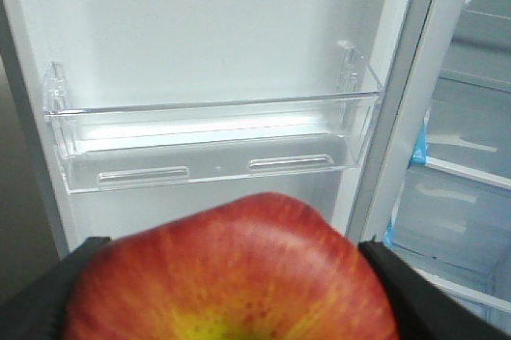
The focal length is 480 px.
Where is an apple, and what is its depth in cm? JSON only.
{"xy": [240, 300], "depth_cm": 8.2}
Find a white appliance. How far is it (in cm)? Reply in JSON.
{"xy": [190, 75], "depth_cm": 44.8}
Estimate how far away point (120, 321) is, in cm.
8.4
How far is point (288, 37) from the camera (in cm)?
43.7
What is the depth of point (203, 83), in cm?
45.6
